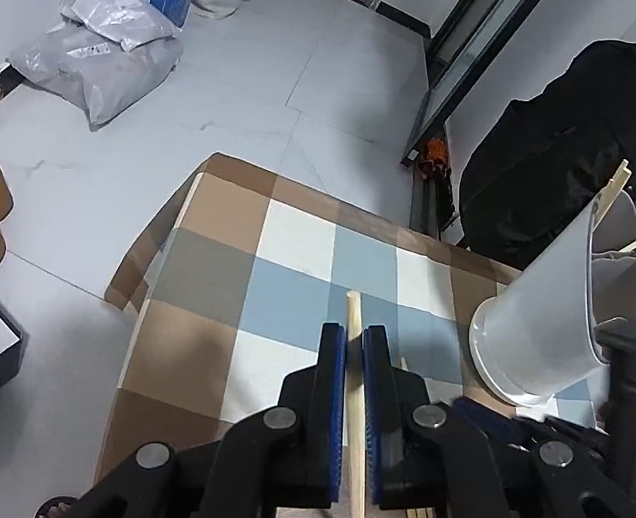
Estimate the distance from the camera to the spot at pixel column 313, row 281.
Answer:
12.3 inches
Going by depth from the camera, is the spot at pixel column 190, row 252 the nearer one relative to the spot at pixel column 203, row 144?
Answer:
Yes
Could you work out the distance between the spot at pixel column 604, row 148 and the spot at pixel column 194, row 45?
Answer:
48.0 inches
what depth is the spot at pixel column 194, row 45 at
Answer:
45.9 inches
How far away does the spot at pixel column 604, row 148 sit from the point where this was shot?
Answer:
17.1 inches
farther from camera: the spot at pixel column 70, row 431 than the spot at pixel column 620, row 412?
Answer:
Yes
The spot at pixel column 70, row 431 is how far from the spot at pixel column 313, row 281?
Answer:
19.3 inches
